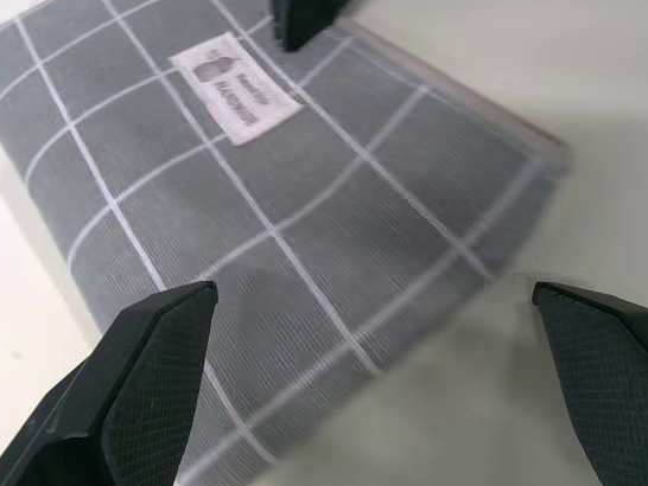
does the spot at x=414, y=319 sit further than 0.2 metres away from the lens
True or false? False
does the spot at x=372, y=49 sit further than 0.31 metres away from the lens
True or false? False
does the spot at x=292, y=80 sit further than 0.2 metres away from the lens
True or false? False
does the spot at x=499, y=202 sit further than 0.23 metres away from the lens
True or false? False
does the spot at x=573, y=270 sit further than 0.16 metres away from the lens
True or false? False
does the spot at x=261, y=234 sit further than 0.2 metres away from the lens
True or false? False
